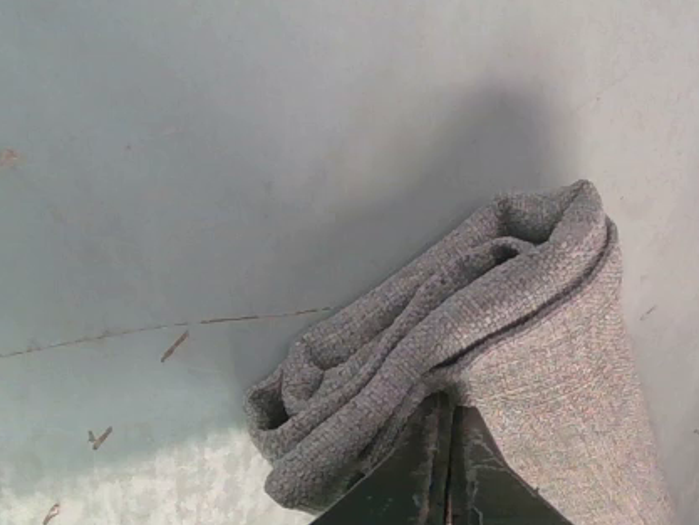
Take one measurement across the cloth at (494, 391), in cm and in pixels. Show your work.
Physical span ~ 8.1 cm
Endpoints: (256, 442), (633, 362)
Span in pixels = sqrt((633 - 256)**2 + (442 - 362)**2) = 385 px
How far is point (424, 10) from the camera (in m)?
0.119
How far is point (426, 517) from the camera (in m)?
0.088
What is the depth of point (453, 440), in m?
0.120
